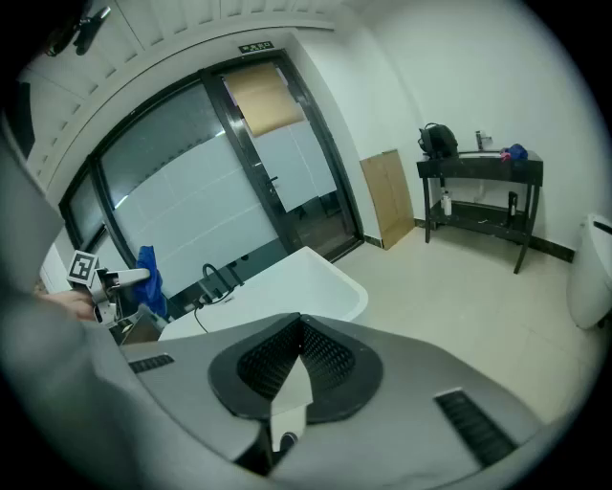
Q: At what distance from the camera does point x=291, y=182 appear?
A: Close to 4.4 ft.
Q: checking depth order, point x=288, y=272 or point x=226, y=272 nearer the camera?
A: Point x=288, y=272 is in front.
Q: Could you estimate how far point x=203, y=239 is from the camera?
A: Around 4.0 ft.
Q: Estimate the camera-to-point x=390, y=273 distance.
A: It's roughly 4.0 ft from the lens.
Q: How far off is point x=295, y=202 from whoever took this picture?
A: It's about 4.7 ft away.
